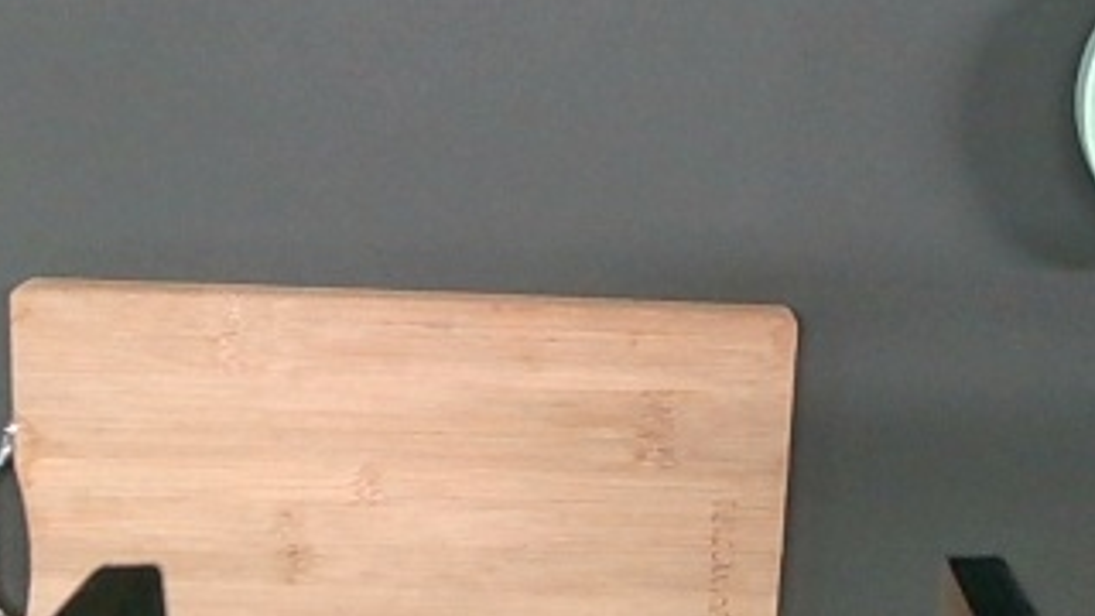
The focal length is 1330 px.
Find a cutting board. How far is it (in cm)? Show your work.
Position in the image: (463, 539)
Endpoints: (31, 540), (777, 564)
Apparent size = √((777 - 31)² + (564 - 540)²) = 746 px
Real size ≈ 32.4 cm
Depth = focal length · real size / apparent size = 1330 · 32.4 / 746 = 57.8 cm
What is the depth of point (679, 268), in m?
0.574
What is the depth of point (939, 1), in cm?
56.2
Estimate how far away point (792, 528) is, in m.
0.595
